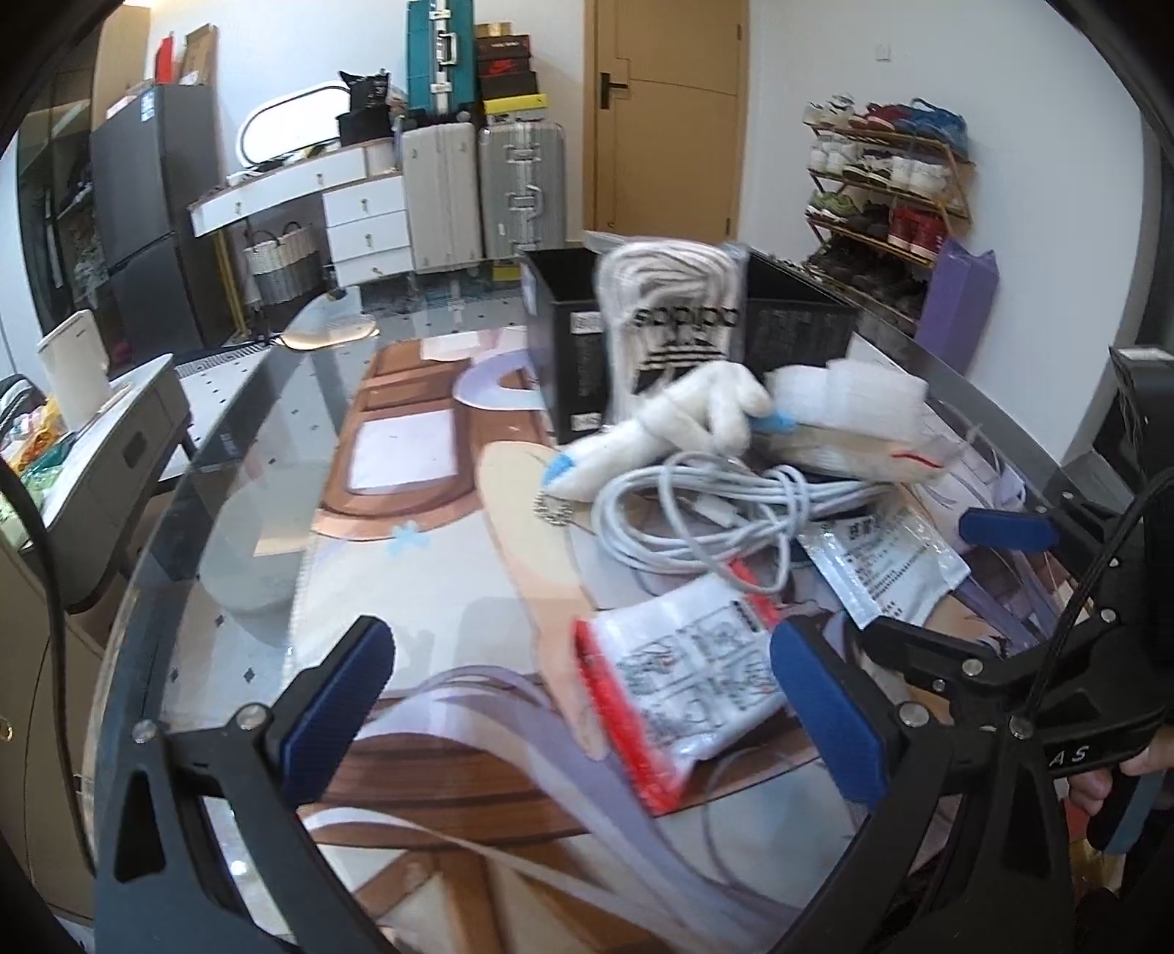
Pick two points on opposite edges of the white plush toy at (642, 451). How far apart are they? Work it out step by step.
Actual span ≈ 8.9 cm
Edge pixels: (554, 497), (764, 388)
Span in the image = sqrt((764 - 554)^2 + (497 - 388)^2) = 237 px
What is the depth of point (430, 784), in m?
0.106
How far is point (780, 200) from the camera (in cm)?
188.7
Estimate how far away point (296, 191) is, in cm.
124.6
